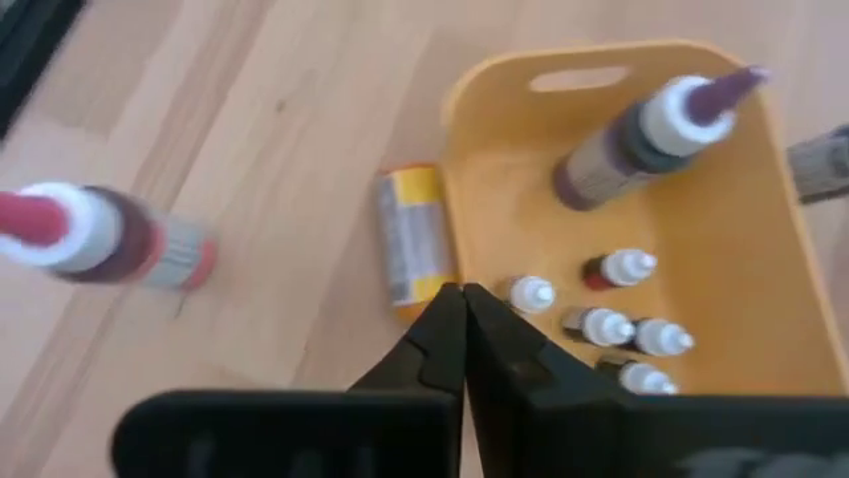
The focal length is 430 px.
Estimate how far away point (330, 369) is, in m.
0.23
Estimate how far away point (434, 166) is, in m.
0.22
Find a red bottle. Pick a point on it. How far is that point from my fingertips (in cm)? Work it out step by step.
Where the fingertips would meet: at (464, 311), depth ≈ 10.9 cm
Red bottle: at (81, 233), depth ≈ 13.6 cm
Forward = object depth - fingertip depth = 13.6 - 10.9 = 2.7 cm
Right of the fingertips ≈ -11.9 cm
Down from the fingertips ≈ -2.0 cm
Total distance = √(forward² + right² + down²) = √(2.7² + (-11.9)² + (-2.0)²) = 12.4 cm
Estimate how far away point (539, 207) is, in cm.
24.8
